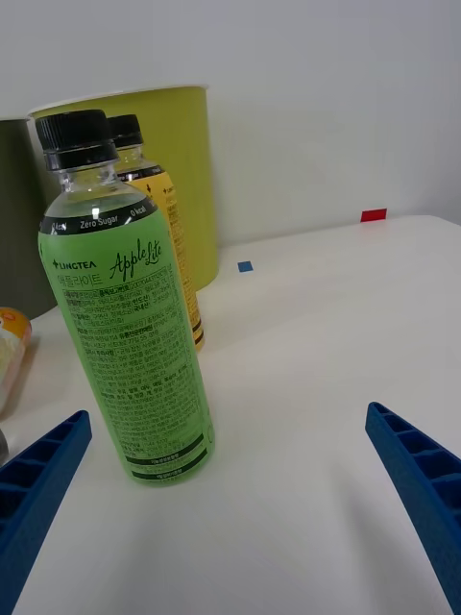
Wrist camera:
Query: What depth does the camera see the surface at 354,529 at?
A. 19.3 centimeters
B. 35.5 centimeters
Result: A. 19.3 centimeters
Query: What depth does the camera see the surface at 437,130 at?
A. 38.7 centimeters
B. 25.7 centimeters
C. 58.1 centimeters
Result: C. 58.1 centimeters
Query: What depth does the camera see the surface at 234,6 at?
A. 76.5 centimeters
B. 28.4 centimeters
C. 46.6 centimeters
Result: C. 46.6 centimeters
